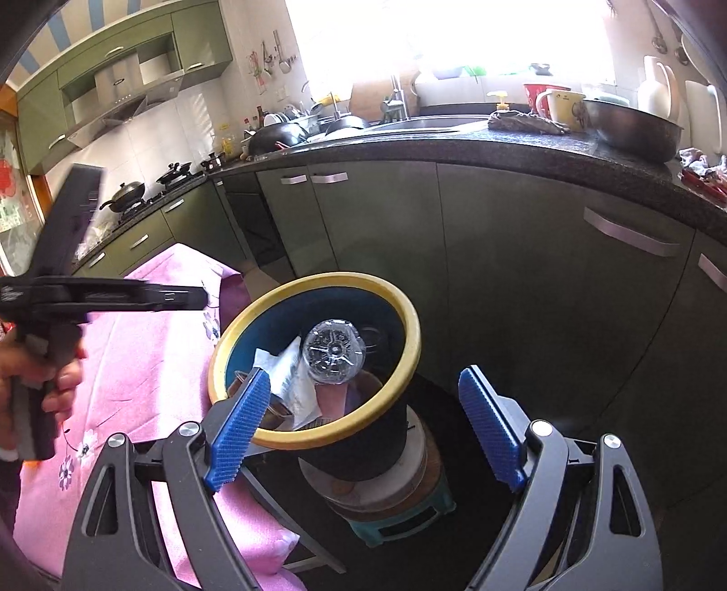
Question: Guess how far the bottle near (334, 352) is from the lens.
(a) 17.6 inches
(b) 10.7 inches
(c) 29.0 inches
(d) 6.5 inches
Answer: b

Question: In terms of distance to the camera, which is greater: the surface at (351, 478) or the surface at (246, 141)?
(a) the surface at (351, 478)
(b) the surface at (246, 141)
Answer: b

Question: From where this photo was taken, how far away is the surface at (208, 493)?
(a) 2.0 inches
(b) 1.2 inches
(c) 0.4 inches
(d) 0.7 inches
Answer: a

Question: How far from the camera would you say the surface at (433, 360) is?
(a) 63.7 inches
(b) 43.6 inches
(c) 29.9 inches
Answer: c

